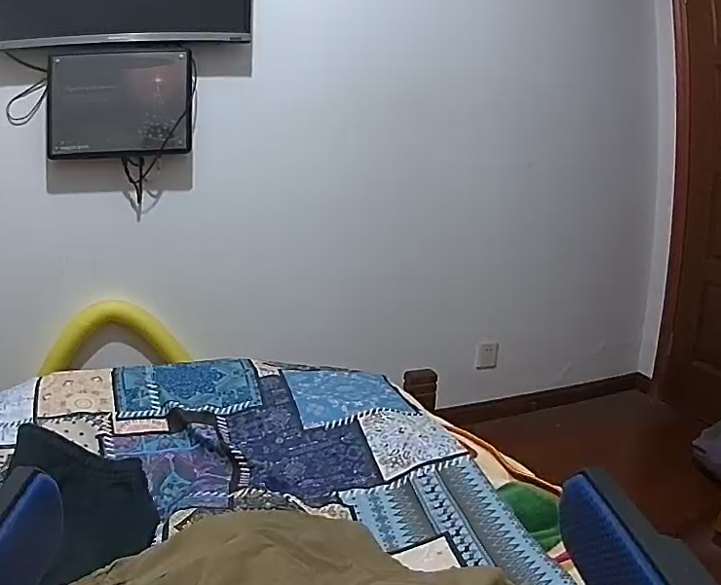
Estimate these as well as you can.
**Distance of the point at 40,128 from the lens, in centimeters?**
approx. 142.3 centimeters

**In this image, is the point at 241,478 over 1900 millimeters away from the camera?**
nope

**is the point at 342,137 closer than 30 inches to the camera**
nope

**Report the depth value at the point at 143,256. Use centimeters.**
approx. 161.0 centimeters

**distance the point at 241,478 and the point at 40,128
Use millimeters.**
approx. 1187 millimeters

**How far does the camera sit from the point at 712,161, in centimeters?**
approx. 202.0 centimeters

